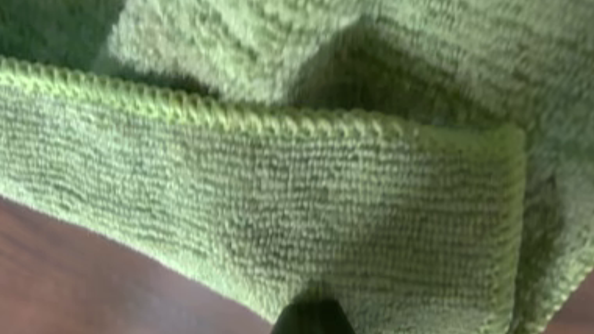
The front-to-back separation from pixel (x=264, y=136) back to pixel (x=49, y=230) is 8.5 cm.
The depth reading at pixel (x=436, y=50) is 8.5 cm.
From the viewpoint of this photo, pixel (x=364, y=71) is 9.1 cm away.
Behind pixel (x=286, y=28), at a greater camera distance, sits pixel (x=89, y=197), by 3.9 cm.
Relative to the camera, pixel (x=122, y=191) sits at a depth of 11.5 cm.
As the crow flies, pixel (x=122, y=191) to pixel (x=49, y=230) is 7.8 cm.
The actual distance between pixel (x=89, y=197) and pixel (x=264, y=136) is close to 5.5 cm.
